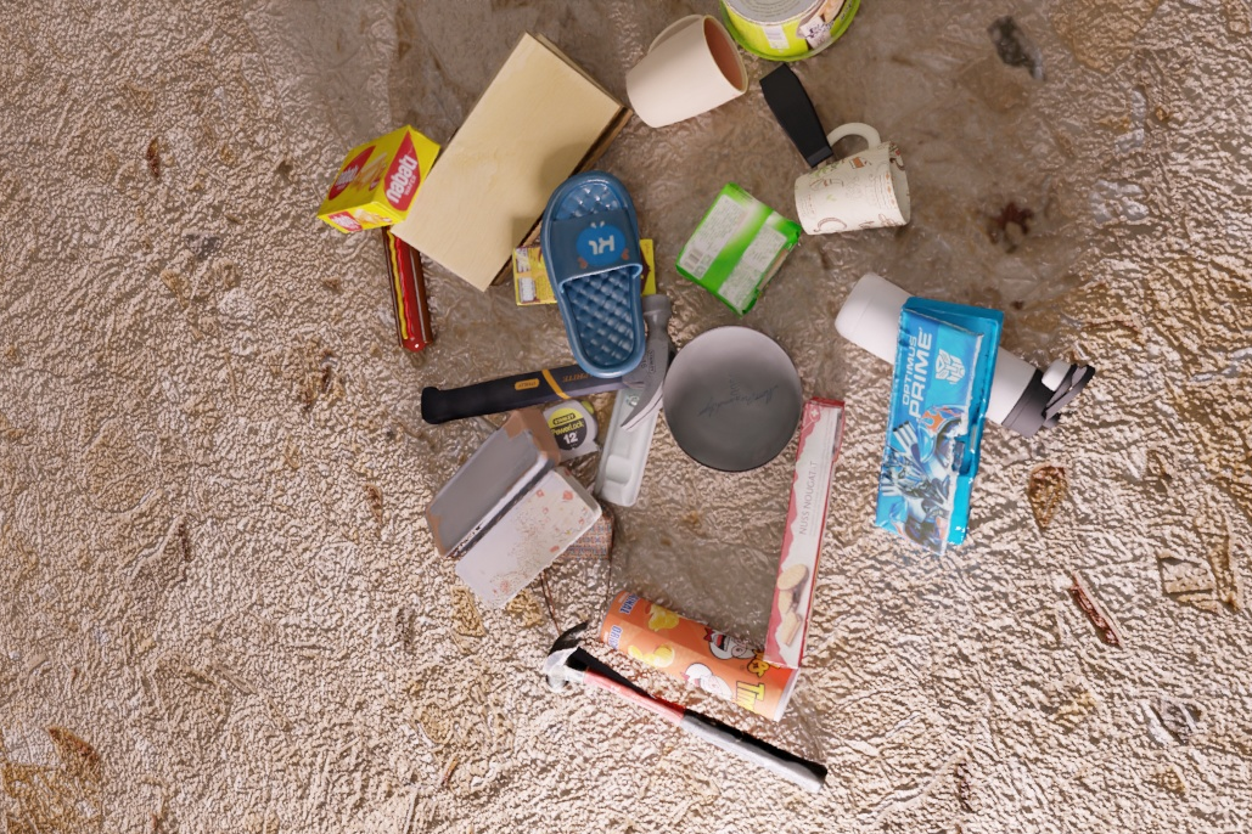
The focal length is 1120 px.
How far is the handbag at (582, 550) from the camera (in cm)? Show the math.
Edge pixels: (605, 505), (555, 643)
Physical size across the view ≈ 16.6 cm
Size in the image = sqrt((605 - 555)^2 + (643 - 505)^2) = 147 px
Depth = focal length * physical size / size in the image = 1120 * 16.6 / 147 = 126.5 cm
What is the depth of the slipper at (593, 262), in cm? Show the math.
Edge pixels: (580, 172), (610, 377)
Physical size across the view ≈ 21.3 cm
Size in the image = sqrt((610 - 580)^2 + (377 - 172)^2) = 207 px
Depth = focal length * physical size / size in the image = 1120 * 21.3 / 207 = 115.2 cm
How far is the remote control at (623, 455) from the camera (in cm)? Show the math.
Edge pixels: (641, 390), (611, 503)
Physical size across the view ≈ 12.9 cm
Size in the image = sqrt((641 - 611)^2 + (503 - 390)^2) = 117 px
Depth = focal length * physical size / size in the image = 1120 * 12.9 / 117 = 123.5 cm
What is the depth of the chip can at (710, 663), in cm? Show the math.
Edge pixels: (606, 613), (791, 696)
Physical size across the view ≈ 21.8 cm
Size in the image = sqrt((791 - 606)^2 + (696 - 613)^2) = 203 px
Depth = focal length * physical size / size in the image = 1120 * 21.8 / 203 = 120.3 cm
